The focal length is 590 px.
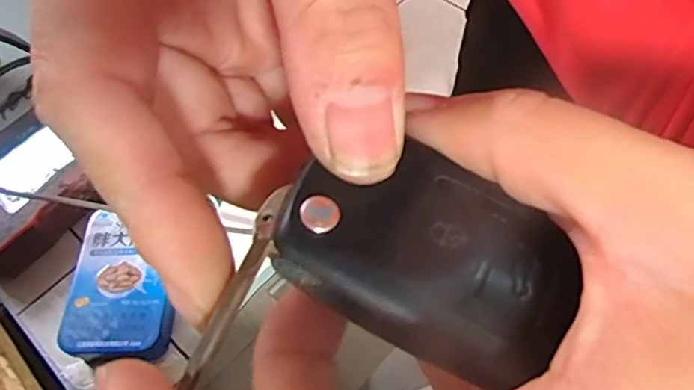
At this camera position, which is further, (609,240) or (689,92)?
(689,92)

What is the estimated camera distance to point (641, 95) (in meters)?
0.229

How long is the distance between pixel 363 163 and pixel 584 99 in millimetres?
172

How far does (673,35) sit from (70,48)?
0.209m

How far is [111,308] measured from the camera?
366mm

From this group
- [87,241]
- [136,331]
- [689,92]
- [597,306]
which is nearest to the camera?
[597,306]

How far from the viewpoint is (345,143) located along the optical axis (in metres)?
0.095

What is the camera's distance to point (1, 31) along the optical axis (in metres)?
0.444

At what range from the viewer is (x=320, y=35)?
0.092 metres

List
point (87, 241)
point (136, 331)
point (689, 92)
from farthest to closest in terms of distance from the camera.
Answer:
1. point (87, 241)
2. point (136, 331)
3. point (689, 92)

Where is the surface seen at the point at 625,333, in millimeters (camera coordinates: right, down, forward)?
(35, 17, 74)

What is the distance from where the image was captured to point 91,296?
37.2 centimetres

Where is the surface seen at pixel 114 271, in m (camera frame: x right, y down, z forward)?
(-0.149, 0.049, 0.381)

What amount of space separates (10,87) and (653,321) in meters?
0.521

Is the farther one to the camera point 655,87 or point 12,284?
point 12,284

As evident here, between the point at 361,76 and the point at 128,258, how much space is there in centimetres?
33.4

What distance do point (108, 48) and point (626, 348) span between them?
85 millimetres

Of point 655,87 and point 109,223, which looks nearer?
point 655,87

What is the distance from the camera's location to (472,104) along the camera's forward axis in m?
0.102

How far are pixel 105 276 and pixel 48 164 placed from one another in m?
0.123

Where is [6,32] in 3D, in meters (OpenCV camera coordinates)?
(-0.256, -0.122, 0.447)

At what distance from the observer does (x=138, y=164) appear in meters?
0.089

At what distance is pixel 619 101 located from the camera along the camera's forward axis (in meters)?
0.233
